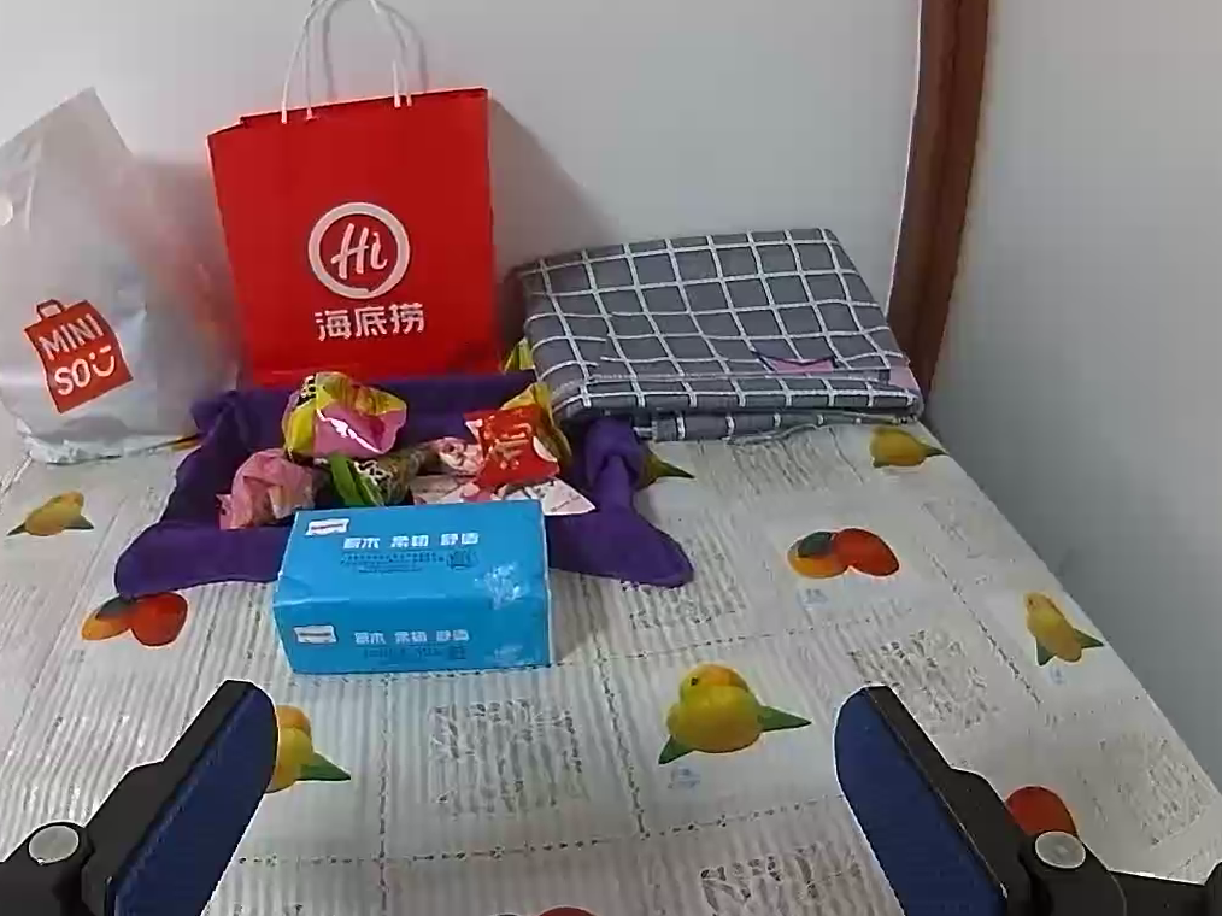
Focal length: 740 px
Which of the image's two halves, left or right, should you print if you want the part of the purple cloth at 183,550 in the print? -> Left.
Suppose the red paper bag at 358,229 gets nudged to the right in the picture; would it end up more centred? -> Yes.
